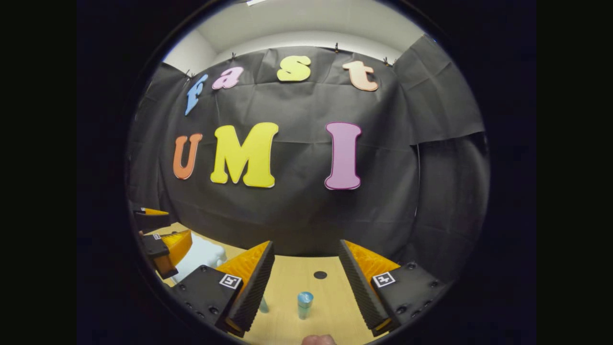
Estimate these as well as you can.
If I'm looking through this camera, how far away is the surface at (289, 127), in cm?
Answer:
67.2 cm.
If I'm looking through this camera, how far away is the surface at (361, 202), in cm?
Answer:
70.4 cm.
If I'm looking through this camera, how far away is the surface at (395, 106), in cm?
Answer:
68.1 cm.
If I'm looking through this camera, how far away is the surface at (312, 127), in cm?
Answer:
66.7 cm.
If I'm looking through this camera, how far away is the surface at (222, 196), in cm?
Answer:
72.7 cm.
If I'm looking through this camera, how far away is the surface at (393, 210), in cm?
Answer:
70.8 cm.
